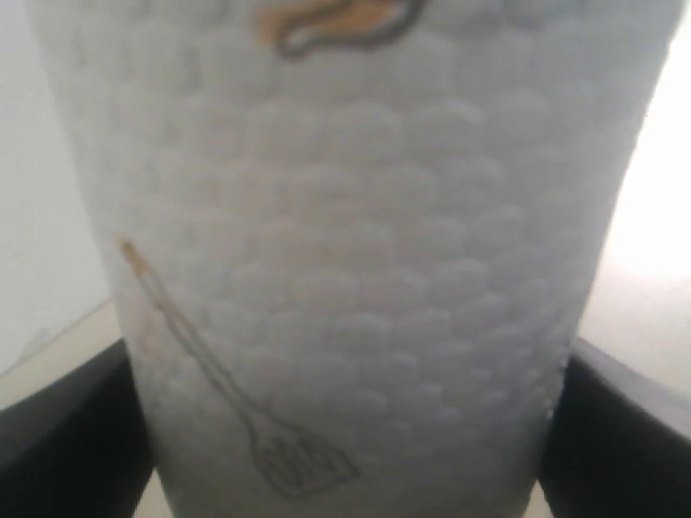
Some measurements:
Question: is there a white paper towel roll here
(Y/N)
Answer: Y

